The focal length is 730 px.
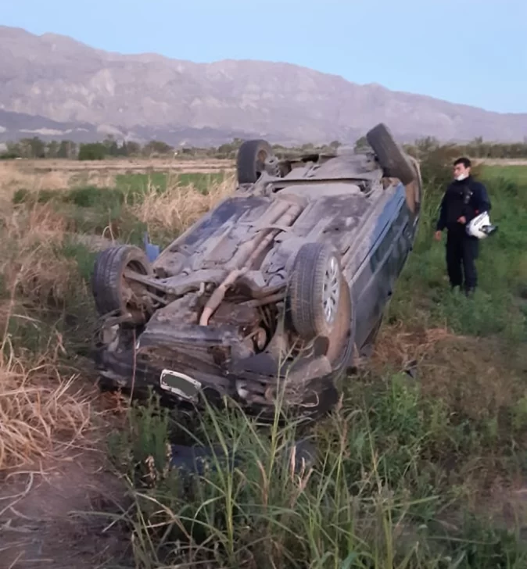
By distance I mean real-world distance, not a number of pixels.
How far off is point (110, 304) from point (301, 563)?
8.53 ft

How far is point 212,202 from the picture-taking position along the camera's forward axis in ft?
39.5

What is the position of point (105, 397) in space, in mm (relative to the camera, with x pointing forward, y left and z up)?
(5367, 1157, -830)

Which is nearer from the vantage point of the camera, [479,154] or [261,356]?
[261,356]

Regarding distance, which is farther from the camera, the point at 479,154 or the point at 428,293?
the point at 479,154

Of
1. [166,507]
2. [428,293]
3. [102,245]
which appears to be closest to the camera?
[166,507]

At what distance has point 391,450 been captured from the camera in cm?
426

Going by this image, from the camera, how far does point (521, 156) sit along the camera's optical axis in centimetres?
4253

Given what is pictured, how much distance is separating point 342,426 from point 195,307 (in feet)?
4.28

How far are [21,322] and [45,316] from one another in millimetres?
913

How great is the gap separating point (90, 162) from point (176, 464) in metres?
39.6

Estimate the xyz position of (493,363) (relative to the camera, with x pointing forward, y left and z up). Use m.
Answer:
(6.02, -1.90, -0.65)

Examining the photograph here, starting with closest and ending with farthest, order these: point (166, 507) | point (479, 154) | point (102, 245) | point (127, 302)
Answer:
point (166, 507)
point (127, 302)
point (102, 245)
point (479, 154)

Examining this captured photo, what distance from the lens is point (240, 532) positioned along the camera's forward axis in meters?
3.15

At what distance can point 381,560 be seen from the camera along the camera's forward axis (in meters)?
2.86

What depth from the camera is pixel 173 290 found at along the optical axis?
5.14 meters

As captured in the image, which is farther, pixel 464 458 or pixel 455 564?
pixel 464 458

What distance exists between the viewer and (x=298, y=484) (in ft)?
11.1

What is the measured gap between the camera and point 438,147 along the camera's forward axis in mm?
14305

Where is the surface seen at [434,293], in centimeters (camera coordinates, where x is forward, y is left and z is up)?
(841, -197, -10)

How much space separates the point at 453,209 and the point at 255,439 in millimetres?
5095

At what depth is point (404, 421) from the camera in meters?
4.57

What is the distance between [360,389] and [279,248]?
4.14 feet
